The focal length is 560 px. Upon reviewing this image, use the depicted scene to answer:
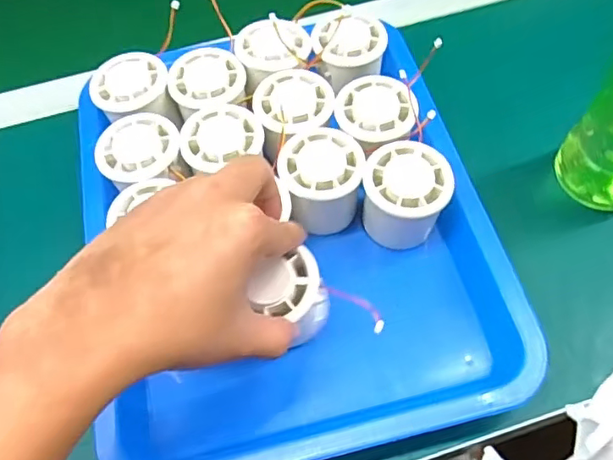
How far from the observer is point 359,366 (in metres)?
0.364

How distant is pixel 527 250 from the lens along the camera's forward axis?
0.399 m

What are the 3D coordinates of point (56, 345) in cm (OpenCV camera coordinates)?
(-9.2, 4.2, 20.6)

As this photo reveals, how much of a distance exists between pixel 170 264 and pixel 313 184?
0.152 metres

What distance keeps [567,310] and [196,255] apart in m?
0.262

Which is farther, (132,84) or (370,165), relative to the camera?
(132,84)

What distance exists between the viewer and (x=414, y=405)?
0.350 metres

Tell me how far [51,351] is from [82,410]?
25 millimetres

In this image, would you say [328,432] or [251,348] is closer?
[251,348]

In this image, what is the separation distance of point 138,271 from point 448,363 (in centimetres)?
21.0

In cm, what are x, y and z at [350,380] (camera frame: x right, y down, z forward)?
(2.9, 9.7, 36.2)

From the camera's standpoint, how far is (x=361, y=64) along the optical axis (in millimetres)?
422

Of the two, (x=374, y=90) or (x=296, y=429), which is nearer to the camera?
(x=296, y=429)

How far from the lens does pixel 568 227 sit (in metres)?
0.401

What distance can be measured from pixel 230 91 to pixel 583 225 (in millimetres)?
272

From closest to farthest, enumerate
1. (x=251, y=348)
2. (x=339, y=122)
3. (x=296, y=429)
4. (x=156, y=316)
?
(x=156, y=316), (x=251, y=348), (x=296, y=429), (x=339, y=122)

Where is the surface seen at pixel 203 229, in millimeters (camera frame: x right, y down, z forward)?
(-45, 0, 245)

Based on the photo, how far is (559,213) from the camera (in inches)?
16.06

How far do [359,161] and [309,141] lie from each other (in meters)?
0.038

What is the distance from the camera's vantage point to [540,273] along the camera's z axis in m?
0.389

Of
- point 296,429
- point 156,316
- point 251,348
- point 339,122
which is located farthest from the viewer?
point 339,122

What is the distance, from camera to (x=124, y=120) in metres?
0.398

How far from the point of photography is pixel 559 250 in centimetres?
39.4
